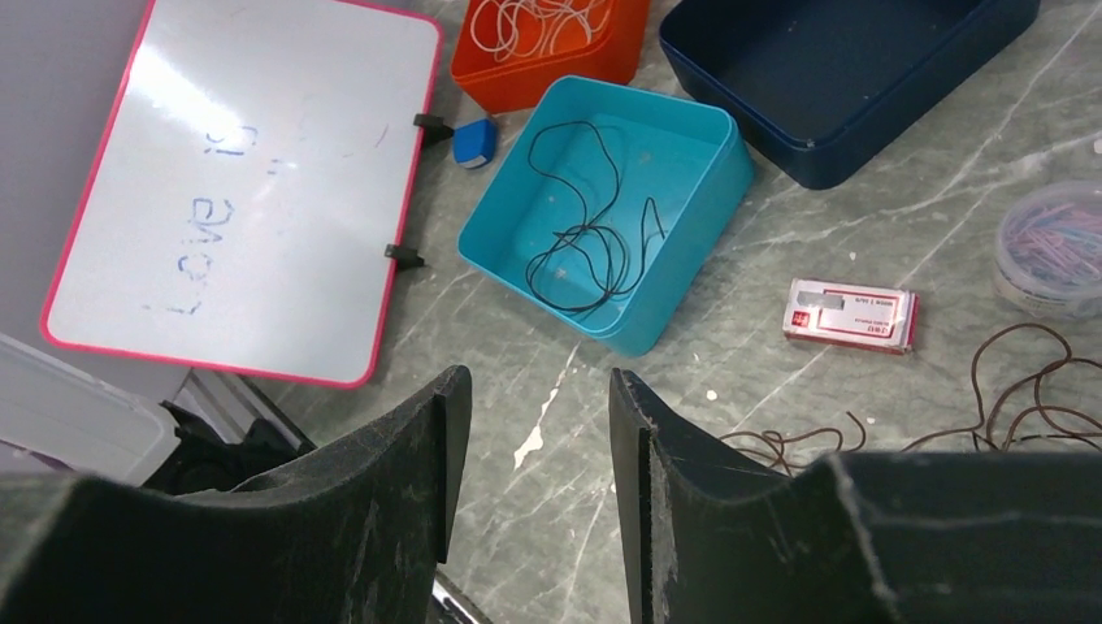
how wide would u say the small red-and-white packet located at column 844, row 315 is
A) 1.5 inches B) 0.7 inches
A) 1.5 inches
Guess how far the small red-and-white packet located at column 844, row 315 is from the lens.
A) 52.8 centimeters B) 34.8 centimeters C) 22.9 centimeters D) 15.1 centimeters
B) 34.8 centimeters
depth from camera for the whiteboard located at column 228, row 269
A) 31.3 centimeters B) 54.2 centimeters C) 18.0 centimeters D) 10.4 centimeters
B) 54.2 centimeters
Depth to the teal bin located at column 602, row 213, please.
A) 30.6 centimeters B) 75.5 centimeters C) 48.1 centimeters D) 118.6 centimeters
C) 48.1 centimeters
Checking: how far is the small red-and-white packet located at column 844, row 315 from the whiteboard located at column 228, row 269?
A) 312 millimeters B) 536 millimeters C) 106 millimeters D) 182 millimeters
B) 536 millimeters
